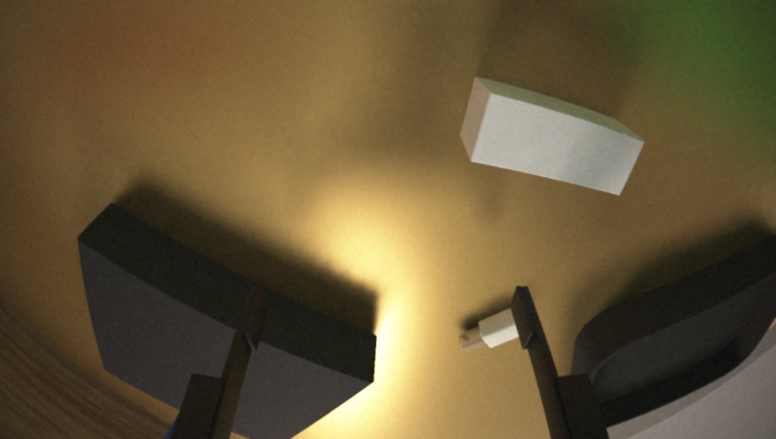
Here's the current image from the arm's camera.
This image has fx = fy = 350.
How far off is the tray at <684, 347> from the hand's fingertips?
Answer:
approx. 29.9 cm
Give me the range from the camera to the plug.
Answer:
approx. 18.5 cm
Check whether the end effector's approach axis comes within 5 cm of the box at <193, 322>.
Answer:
no
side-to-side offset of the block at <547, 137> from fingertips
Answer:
5.3 cm to the right
